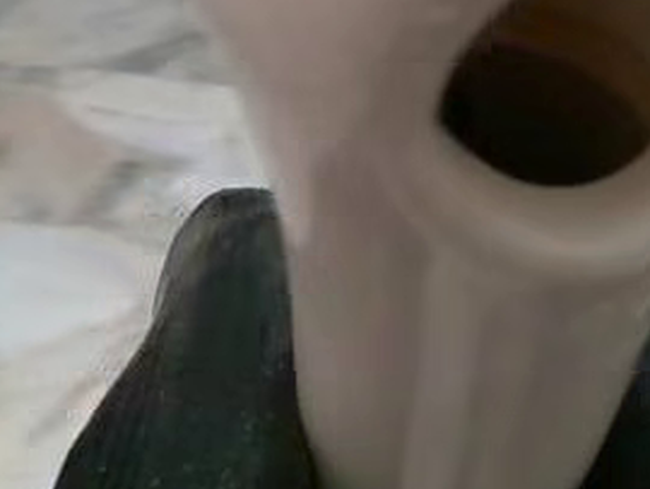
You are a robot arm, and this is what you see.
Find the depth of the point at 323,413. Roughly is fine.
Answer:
I'd say 6 centimetres.
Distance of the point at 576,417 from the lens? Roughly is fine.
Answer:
Looks like 6 centimetres.
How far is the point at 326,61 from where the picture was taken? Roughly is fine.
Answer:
I'd estimate 5 centimetres.
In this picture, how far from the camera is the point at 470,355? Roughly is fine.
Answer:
I'd say 5 centimetres.
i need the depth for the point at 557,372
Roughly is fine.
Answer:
6 centimetres.
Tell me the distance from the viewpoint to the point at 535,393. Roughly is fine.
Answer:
Somewhere near 6 centimetres.
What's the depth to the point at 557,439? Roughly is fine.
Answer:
Around 6 centimetres.
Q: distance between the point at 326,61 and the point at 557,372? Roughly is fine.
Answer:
About 2 centimetres apart.
